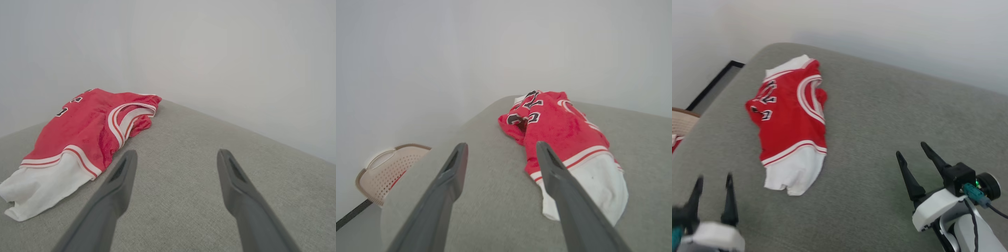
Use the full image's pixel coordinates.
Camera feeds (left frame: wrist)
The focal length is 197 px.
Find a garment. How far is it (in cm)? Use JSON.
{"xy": [80, 141], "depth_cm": 28.8}
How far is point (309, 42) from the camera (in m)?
0.41
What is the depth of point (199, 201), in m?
0.24
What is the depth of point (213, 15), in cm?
52.8
